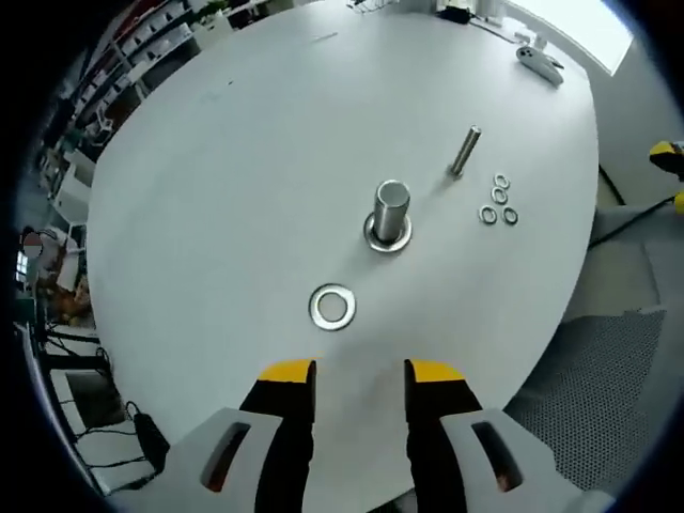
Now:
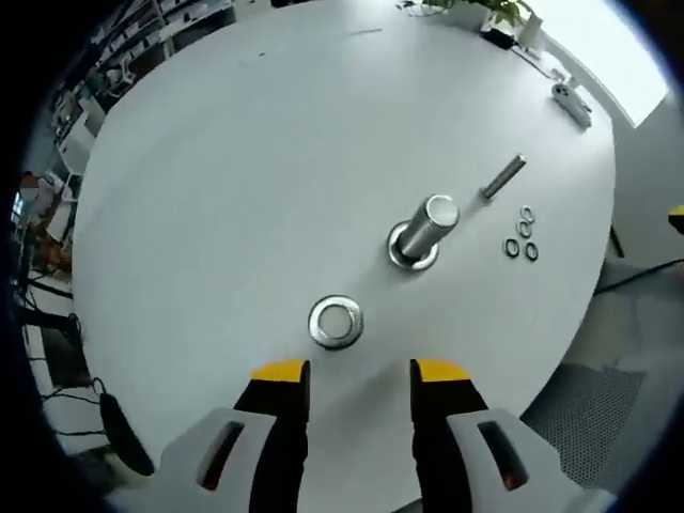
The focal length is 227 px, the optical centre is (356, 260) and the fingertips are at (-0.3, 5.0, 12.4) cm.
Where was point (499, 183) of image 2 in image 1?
[463, 157]
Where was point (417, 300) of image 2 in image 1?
[400, 280]
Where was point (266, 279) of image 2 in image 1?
[267, 281]
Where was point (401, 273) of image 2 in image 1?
[381, 255]
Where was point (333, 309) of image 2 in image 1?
[328, 296]
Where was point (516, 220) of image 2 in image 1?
[490, 189]
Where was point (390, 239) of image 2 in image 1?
[367, 225]
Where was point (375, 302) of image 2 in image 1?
[363, 285]
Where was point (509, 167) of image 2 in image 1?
[467, 140]
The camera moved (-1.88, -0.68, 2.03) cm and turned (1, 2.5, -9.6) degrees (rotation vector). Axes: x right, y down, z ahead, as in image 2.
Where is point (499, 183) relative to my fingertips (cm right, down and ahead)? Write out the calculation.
Match in image 1: (463, 157)
Lens distortion: too large to triangulate
Depth ≈ 15.0 cm
Right of the camera ≈ 11.6 cm
Down from the camera ≈ -6.3 cm
From the fingertips = (right, down, depth) - fingertips = (11.6, -6.3, 15.0) - (-0.3, 5.0, 12.4) = (11.9, -11.3, 2.6) cm
Between the fingers? no
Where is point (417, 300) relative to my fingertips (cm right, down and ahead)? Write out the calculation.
Match in image 1: (400, 280)
Lens distortion: small
With the camera's turn undone = (400, 280) rotated by (-1, -2.5, 9.6) degrees = (386, 290)
Disparity in x = 386 - 417 = -31 px
Pixels from centre = 386 - 356 = 30 px
Depth = (focal length · move right - pixels from centre · move ahead) / disparity = (227 · (-1.88) - 30 · 2.03) / (-31) = (-426.76 - 60.9) / (-31) = -487.66 / (-31) = 15.7 cm
Right of the camera ≈ 4.3 cm
Down from the camera ≈ 2.9 cm
From the fingertips = (right, down, depth) - fingertips = (4.3, 2.9, 15.7) - (-0.3, 5.0, 12.4) = (4.6, -2.1, 3.3) cm
Between the fingers? no
